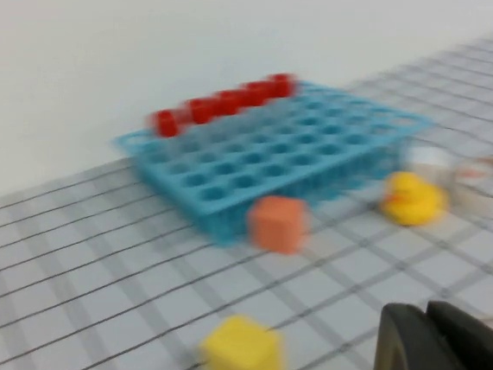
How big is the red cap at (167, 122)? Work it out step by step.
Actual span ≈ 2.3 cm
Endpoints: (153, 126), (177, 121)
Apparent span = √((177 - 153)² + (126 - 121)²) = 25 px
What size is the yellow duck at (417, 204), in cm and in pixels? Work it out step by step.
Actual span ≈ 5.5 cm
Endpoints: (387, 187), (438, 217)
Apparent span = √((438 - 387)² + (217 - 187)²) = 59 px
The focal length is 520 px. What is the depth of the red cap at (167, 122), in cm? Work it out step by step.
Depth = focal length · actual span / apparent span = 520 · 2.3 / 25 = 47.8 cm
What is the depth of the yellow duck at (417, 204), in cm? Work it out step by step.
Depth = focal length · actual span / apparent span = 520 · 5.5 / 59 = 48.5 cm
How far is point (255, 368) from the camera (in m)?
0.306
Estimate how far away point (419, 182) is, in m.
0.473
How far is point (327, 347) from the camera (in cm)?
35.2
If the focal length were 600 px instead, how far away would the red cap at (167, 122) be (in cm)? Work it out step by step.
Depth = focal length · actual span / apparent span = 600 · 2.3 / 25 = 55.2 cm
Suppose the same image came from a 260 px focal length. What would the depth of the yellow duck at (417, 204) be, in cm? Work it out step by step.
Depth = focal length · actual span / apparent span = 260 · 5.5 / 59 = 24.2 cm
